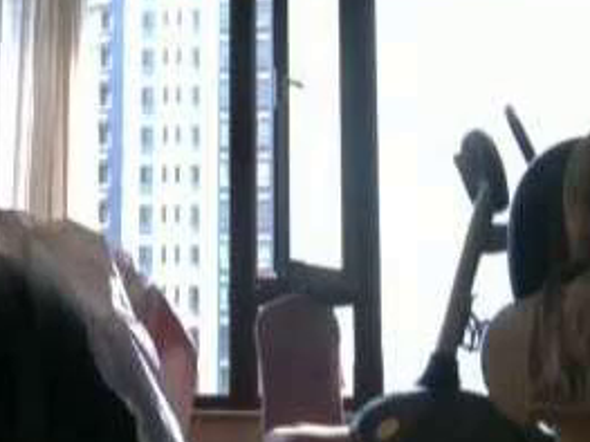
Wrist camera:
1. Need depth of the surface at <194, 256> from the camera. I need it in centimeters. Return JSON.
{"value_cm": 364.0}
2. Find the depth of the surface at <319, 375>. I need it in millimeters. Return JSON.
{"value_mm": 3400}
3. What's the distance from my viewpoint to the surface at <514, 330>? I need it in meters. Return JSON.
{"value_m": 1.621}
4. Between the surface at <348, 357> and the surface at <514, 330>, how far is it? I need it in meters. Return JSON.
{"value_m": 2.066}
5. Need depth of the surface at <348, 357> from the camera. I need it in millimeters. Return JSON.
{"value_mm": 3652}
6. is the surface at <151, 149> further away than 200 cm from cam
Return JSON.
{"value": true}
